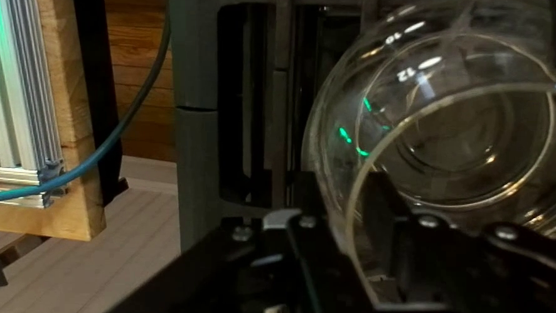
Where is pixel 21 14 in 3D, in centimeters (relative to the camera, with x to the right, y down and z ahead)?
(-21.1, -11.6, 36.8)

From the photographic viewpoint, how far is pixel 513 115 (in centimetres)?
26.9

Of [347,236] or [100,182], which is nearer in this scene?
[347,236]

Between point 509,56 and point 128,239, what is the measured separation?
1.003m

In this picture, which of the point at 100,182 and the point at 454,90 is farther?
the point at 100,182

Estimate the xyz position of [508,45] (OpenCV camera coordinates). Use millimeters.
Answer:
(76, -37, 155)

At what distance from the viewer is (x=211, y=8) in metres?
0.295

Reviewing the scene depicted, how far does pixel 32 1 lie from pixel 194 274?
366 millimetres

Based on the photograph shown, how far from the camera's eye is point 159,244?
102.7cm

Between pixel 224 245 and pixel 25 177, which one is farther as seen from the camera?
pixel 25 177

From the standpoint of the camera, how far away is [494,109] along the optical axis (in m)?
0.270

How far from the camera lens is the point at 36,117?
396mm

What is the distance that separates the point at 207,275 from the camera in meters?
0.103

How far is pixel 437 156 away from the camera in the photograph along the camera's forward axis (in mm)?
282

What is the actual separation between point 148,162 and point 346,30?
1.211m

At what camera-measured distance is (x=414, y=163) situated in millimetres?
285

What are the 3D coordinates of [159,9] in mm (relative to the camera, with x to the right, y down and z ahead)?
(-364, -451, 1386)

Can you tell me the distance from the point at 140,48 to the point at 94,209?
3.533 ft

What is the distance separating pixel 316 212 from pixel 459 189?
179 millimetres

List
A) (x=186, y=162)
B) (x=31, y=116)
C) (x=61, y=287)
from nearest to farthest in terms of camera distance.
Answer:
(x=186, y=162) → (x=31, y=116) → (x=61, y=287)

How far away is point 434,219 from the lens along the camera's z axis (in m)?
0.131

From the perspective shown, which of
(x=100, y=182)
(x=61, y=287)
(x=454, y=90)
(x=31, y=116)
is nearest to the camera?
(x=454, y=90)

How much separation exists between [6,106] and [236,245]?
359 mm
